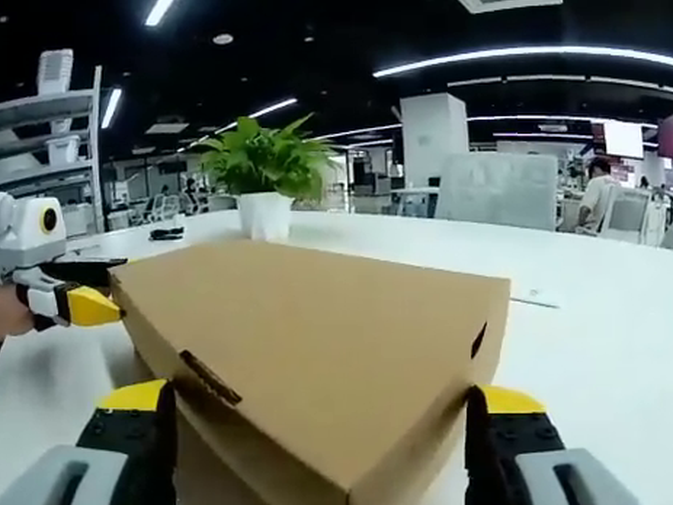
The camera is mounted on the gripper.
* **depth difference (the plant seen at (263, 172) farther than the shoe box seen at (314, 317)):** 575 millimeters
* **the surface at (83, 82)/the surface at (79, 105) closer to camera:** The surface at (79, 105)
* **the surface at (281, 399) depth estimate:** 81 millimeters
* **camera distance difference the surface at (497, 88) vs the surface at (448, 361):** 4085 millimeters
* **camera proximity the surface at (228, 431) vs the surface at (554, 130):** The surface at (228, 431)
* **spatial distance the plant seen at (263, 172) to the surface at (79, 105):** 2170 millimeters
